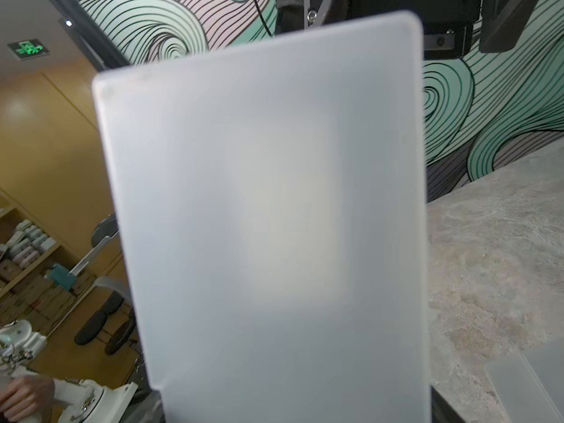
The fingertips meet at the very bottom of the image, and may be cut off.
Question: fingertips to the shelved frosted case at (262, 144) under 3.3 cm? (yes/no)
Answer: No.

